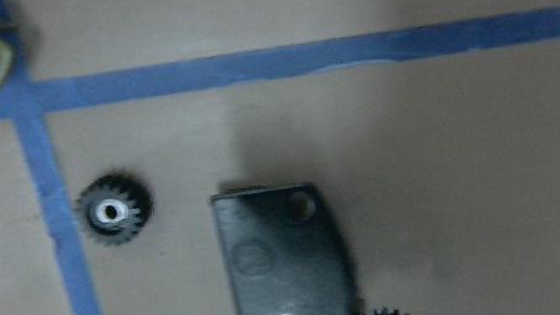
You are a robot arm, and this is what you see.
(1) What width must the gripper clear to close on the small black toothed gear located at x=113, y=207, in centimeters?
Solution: 2.3
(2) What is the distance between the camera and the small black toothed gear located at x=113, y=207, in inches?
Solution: 7.4
